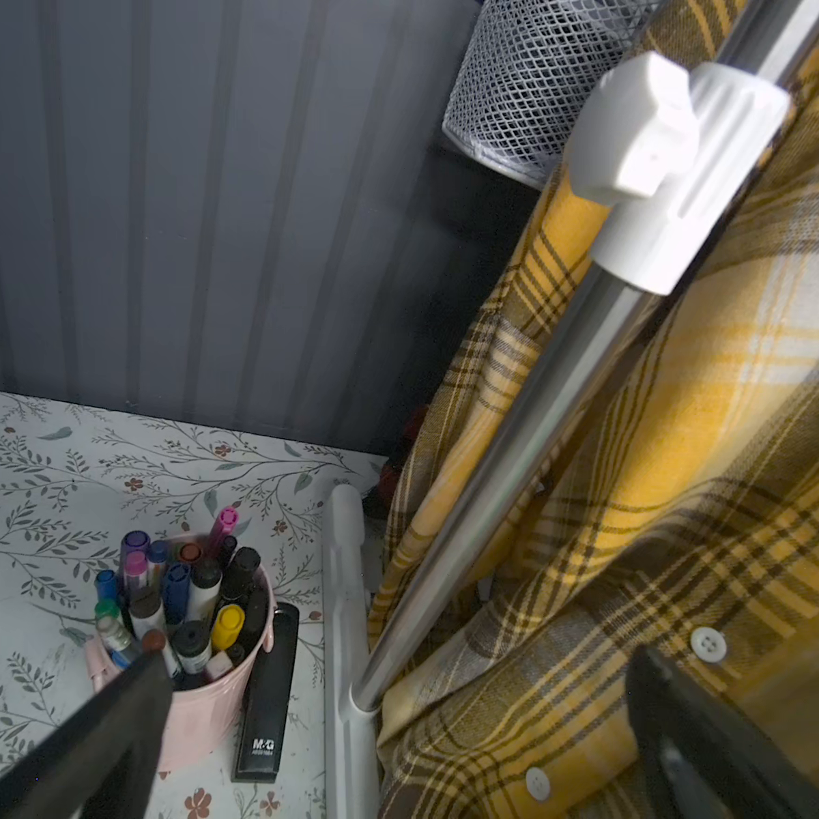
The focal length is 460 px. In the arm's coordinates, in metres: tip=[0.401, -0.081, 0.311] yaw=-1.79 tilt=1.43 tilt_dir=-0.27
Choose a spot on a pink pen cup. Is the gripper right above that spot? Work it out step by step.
Pink pen cup: pixel (207, 714)
Spot straight below the gripper: below the picture
Error right in the picture ≈ -0.037 m
Error up in the picture ≈ 0.073 m
Picture right, in the arm's axes = (cos(yaw), sin(yaw)) = (cos(-1.79), sin(-1.79)) = (-0.217, -0.976)
Picture up, in the arm's axes = (-sin(yaw), cos(yaw)) = (0.976, -0.217)
Move = error right · picture right + error up · picture up = -0.037 · (-0.217, -0.976) + 0.073 · (0.976, -0.217) = (0.079, 0.020) m
Target = tip + move = (0.401, -0.081) + (0.079, 0.020) = (0.480, -0.061) m
Distance to move = √(0.079² + 0.020²) = 0.081 m
Lined up (within 0.02 m)? 0.081 ≥ 0.02, so no
